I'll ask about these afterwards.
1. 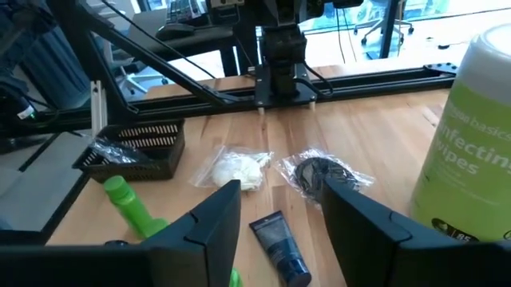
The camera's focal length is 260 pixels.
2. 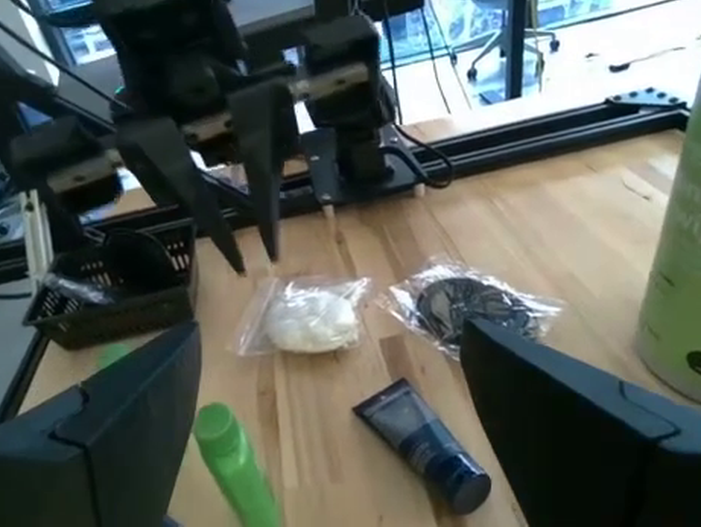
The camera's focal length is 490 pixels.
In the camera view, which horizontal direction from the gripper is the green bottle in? left
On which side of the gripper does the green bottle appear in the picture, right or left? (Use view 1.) left
